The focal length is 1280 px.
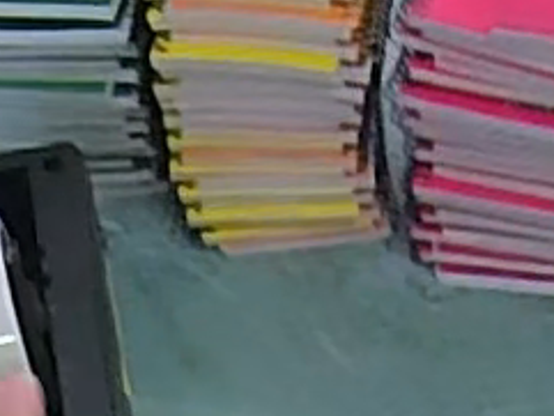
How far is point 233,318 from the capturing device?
1.933 ft

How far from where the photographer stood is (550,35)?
507 mm

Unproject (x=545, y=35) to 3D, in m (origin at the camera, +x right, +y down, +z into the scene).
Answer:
(0.105, -0.067, 0.507)

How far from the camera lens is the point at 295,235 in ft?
2.026

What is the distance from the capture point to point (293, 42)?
1.784 ft

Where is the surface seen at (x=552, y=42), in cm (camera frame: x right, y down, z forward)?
(10.8, -6.5, 50.7)

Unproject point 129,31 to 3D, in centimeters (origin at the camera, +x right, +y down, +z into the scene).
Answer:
(-6.4, -7.6, 55.6)

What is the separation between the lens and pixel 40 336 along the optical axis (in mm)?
478

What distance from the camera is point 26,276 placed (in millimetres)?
490

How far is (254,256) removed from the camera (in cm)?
62.3

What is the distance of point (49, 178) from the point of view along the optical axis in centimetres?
53.4

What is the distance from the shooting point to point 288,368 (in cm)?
56.5

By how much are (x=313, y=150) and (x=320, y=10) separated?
0.256 feet
